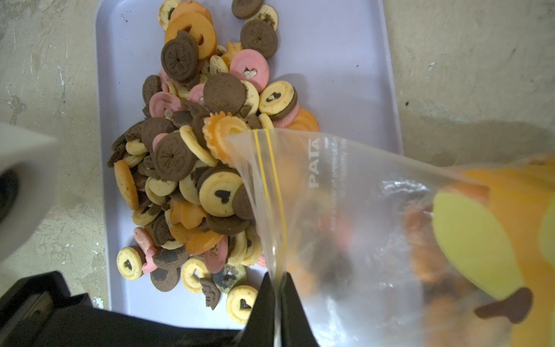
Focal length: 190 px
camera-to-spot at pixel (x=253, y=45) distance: 15.4 cm
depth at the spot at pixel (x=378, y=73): 14.8 cm
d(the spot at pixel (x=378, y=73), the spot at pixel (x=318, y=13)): 6.9 cm
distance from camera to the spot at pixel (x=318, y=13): 16.1 cm
